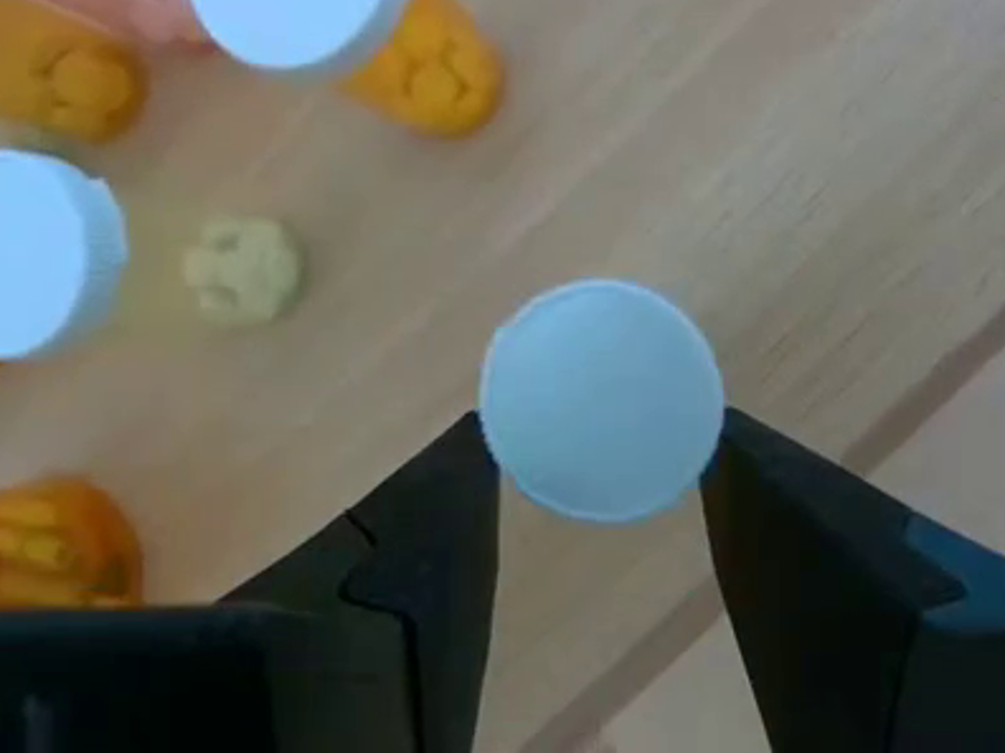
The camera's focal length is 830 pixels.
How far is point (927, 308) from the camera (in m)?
0.137
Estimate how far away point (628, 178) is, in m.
0.147
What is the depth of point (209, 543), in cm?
16.5
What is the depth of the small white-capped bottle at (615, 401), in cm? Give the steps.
Real span: about 2.7 cm
Edge pixels: (478, 401), (724, 401)
Span in pixels = 724 - 478 = 246 px
Distance from the camera = focal length * real span / span in pixels = 830 * 2.7 / 246 = 9.1 cm
